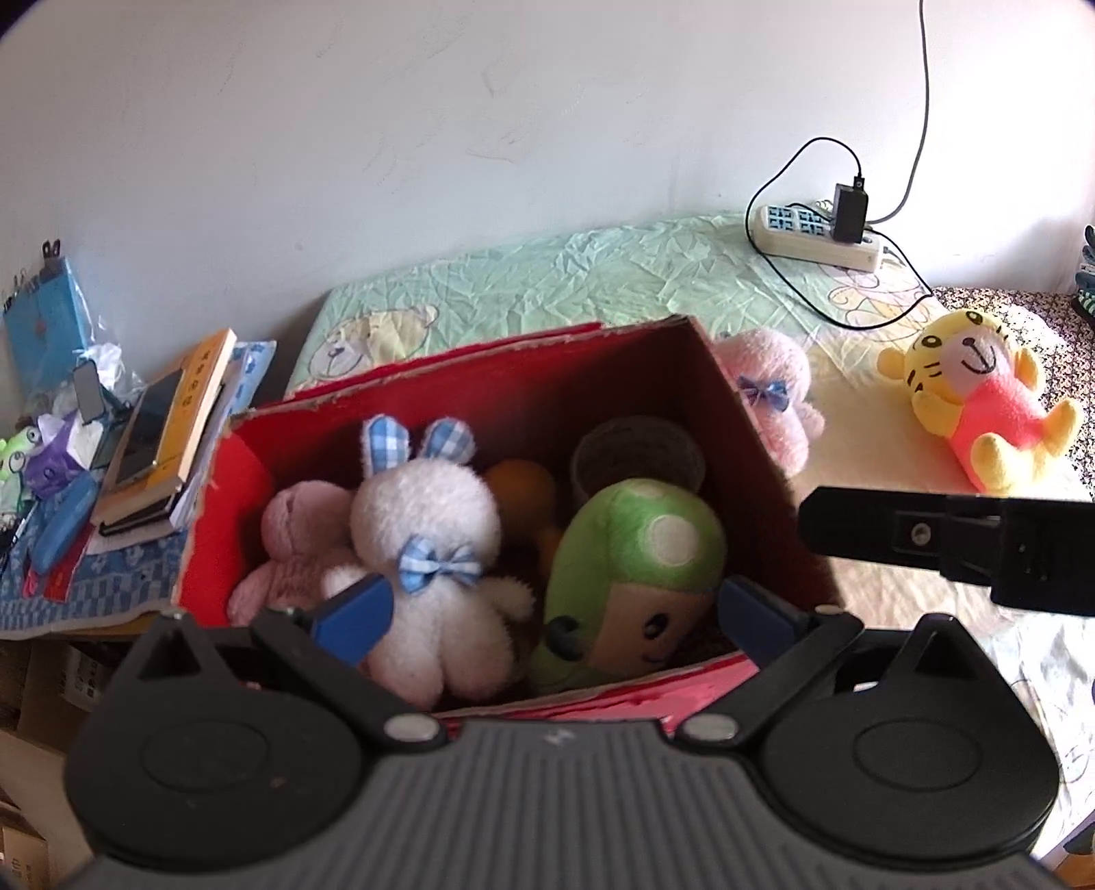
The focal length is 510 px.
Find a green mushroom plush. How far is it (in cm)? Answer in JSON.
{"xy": [637, 569], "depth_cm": 20.2}
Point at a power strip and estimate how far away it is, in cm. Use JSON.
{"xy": [822, 237], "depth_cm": 52.3}
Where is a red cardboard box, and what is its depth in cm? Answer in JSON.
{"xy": [480, 370], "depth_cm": 28.0}
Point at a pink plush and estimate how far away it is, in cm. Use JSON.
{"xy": [295, 541], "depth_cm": 24.2}
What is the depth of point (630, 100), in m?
0.514
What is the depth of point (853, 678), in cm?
7.9
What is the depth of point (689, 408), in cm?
31.4
